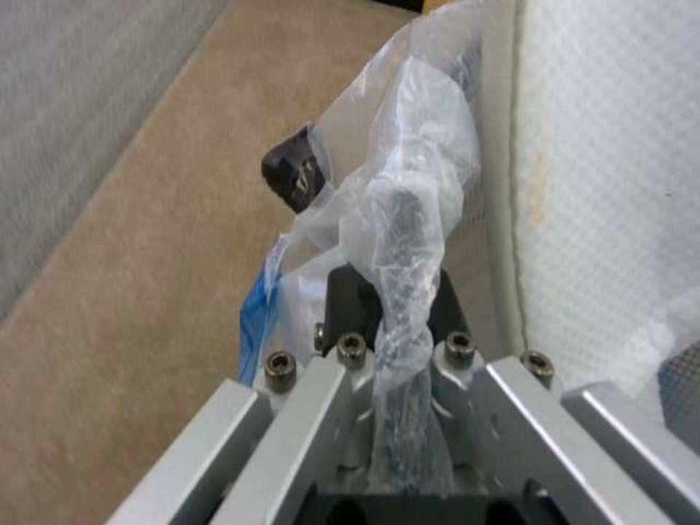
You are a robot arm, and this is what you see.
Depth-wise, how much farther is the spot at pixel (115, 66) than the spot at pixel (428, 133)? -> 681 millimetres
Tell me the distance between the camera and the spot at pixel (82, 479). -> 369 millimetres
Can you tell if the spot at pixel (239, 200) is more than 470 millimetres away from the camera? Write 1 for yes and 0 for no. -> 1
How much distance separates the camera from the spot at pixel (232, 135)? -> 717 millimetres
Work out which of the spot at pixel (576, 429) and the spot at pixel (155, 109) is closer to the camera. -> the spot at pixel (576, 429)
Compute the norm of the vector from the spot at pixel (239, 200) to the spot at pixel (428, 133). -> 552 millimetres
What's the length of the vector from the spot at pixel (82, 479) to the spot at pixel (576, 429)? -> 464 millimetres
